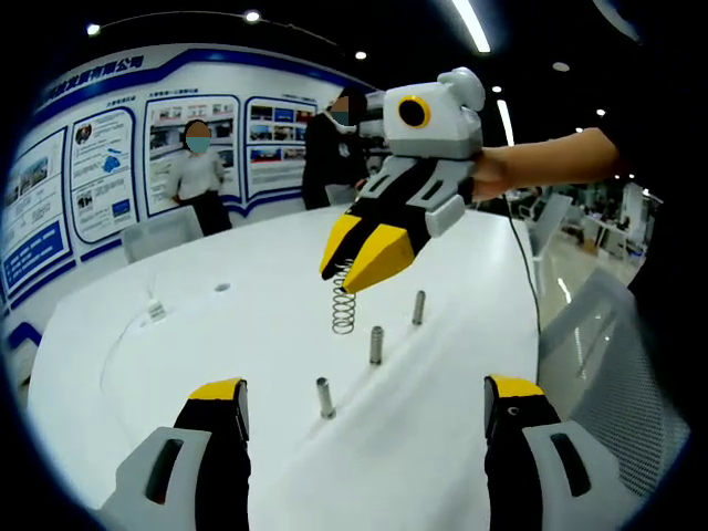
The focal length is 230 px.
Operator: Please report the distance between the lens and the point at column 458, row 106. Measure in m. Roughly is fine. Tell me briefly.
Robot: In camera coordinates, the point at column 458, row 106 has a depth of 0.13 metres.
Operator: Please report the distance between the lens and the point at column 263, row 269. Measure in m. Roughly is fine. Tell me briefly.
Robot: In camera coordinates, the point at column 263, row 269 has a depth of 0.56 metres.
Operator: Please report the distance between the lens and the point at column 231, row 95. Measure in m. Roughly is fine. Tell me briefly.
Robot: In camera coordinates, the point at column 231, row 95 has a depth of 1.47 metres.
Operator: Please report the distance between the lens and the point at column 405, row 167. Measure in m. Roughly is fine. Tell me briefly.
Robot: In camera coordinates, the point at column 405, row 167 has a depth of 0.18 metres.
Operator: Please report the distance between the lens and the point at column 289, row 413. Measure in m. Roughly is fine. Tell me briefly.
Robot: In camera coordinates, the point at column 289, row 413 has a depth of 0.21 metres.
